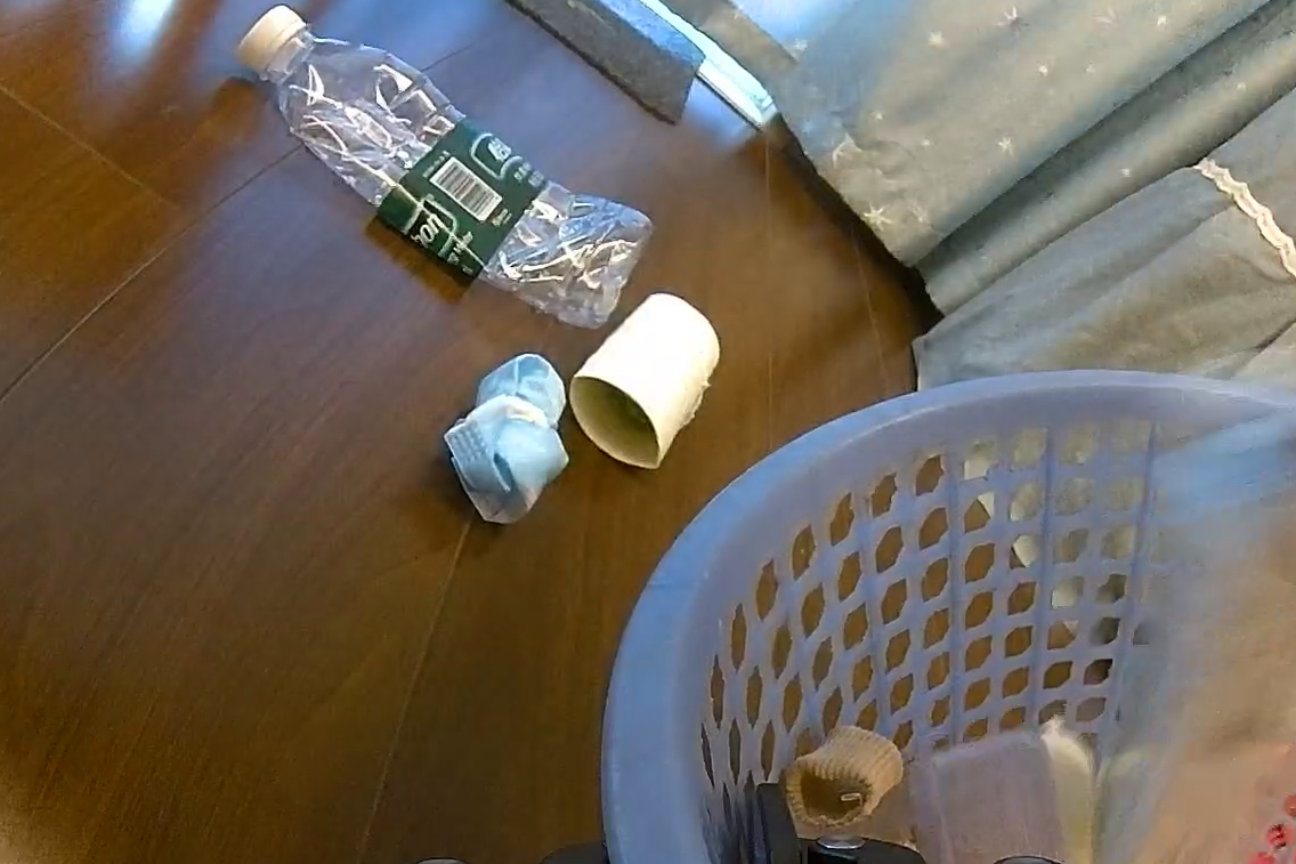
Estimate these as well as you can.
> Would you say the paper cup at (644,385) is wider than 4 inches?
Nope.
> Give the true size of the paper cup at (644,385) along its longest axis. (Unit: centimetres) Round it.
I'd say 9 centimetres.
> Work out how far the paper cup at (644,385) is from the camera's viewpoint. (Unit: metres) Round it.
Roughly 0.30 metres from the viewpoint.
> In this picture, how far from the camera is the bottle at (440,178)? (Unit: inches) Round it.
Maybe 12 inches.
